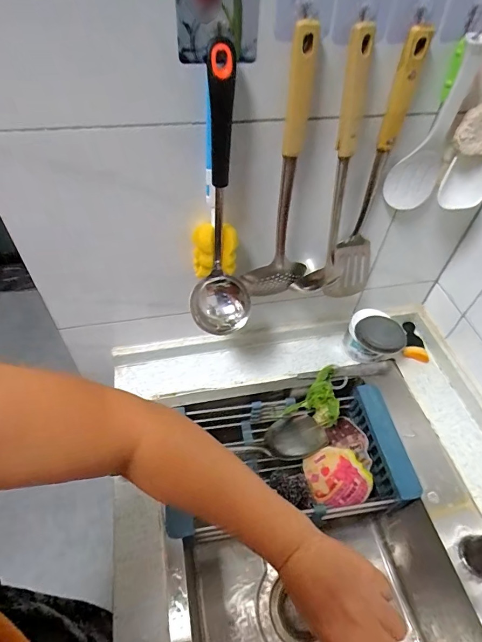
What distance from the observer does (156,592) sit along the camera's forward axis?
1.516 feet

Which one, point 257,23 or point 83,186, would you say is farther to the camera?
point 83,186

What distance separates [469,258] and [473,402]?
25.1 centimetres

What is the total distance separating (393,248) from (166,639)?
2.058 feet

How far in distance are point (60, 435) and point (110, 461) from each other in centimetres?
5.1

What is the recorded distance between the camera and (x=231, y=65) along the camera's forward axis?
362 millimetres

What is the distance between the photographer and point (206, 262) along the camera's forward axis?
501 mm

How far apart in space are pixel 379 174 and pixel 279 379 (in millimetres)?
370

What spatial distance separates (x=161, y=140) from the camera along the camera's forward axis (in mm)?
411

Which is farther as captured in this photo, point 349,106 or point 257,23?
point 349,106

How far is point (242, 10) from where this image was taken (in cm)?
33.5

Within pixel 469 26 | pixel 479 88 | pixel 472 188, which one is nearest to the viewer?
pixel 469 26

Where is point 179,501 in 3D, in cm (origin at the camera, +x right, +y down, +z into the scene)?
(-5.3, 15.6, 32.7)

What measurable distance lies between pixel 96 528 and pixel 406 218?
1204mm

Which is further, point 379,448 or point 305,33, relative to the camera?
point 379,448

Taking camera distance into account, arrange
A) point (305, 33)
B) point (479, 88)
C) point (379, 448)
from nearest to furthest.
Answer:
point (305, 33)
point (479, 88)
point (379, 448)

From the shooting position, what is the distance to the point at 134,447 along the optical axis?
0.299 meters

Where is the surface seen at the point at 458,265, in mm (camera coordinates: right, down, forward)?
(386, -99, 670)

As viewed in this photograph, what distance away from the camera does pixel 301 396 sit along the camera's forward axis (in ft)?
2.236

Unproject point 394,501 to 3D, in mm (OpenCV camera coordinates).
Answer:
(236, 277, 578)

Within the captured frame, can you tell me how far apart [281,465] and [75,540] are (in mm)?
851

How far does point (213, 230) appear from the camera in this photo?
47.4cm

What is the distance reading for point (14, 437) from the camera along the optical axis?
23.3 centimetres
